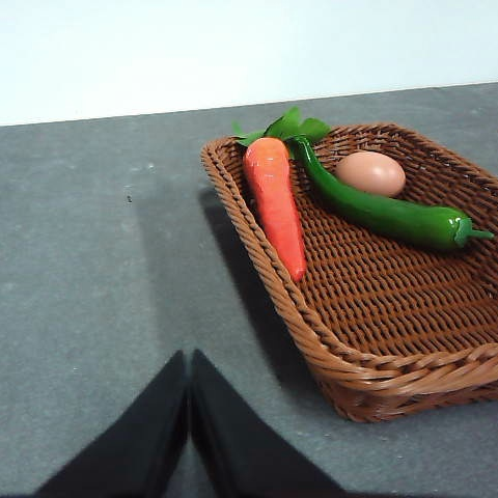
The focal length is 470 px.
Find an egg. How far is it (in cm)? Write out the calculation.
Position in the image: (370, 172)
Opposite edges: (338, 163), (404, 182)
Size in pixels = √((404 − 338)² + (182 − 163)²) = 69 px
True size ≈ 5.9 cm
Distance from the camera = focal length × true size / size in pixels = 470 × 5.9 / 69 = 40.2 cm
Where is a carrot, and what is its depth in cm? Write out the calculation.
Position in the image: (275, 202)
Opposite edges: (258, 213), (295, 207)
Size in pixels = √((295 − 258)² + (213 − 207)²) = 37 px
True size ≈ 2.8 cm
Distance from the camera = focal length × true size / size in pixels = 470 × 2.8 / 37 = 35.6 cm
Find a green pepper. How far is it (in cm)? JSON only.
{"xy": [379, 211], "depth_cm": 36.9}
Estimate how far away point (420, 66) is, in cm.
75.9
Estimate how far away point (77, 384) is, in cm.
28.0
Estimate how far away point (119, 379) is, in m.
0.282
